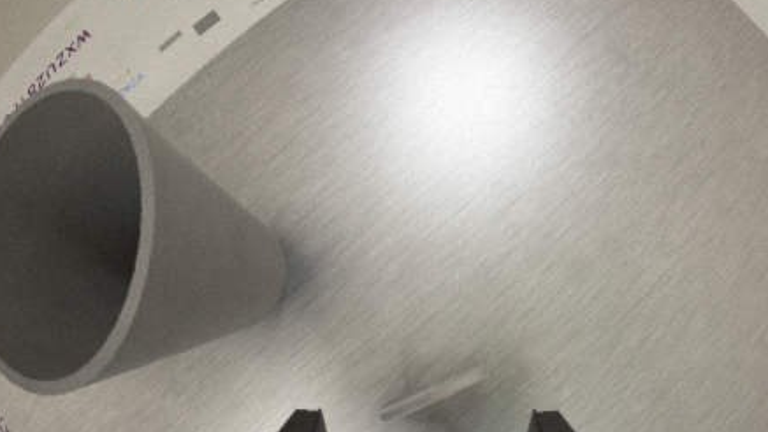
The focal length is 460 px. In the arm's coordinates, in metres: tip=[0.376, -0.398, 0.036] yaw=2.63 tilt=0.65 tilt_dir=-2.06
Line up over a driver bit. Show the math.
Driver bit: at (433, 394)
Spot straight below the gripper: (430, 389)
Gap right in the picture: about 0.001 m
Gap up in the picture: about -0.002 m
Picture right, in the arm's axes = (cos(yaw), sin(yaw)) = (cos(2.63), sin(2.63)) = (-0.872, 0.490)
Picture up, in the arm's axes = (-sin(yaw), cos(yaw)) = (-0.490, -0.872)
Move = gap right * picture right + gap up * picture up = 0.001 * (-0.872, 0.490) + (-0.002) * (-0.490, -0.872) = (0.000, 0.002) m
Goal = tip + move = (0.376, -0.398) + (0.000, 0.002) = (0.376, -0.396) m
Distance to move = sqrt(0.000^2 + 0.002^2) = 0.002 m
Lined up before the move (within 0.02 m)? 0.002 < 0.02, so yes
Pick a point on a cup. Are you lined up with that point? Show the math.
Cup: at (85, 239)
Spot straight below the gripper: (430, 389)
Gap right in the picture: about -0.107 m
Gap up in the picture: about 0.046 m
Picture right, in the arm's axes = (cos(yaw), sin(yaw)) = (cos(2.63), sin(2.63)) = (-0.872, 0.490)
Picture up, in the arm's axes = (-sin(yaw), cos(yaw)) = (-0.490, -0.872)
Move = gap right * picture right + gap up * picture up = -0.107 * (-0.872, 0.490) + 0.046 * (-0.490, -0.872) = (0.071, -0.093) m
Goal = tip + move = (0.376, -0.398) + (0.071, -0.093) = (0.447, -0.491) m
Distance to move = sqrt(0.071^2 + (-0.093)^2) = 0.117 m
Lined up (within 0.02 m)? 0.117 >= 0.02, so no
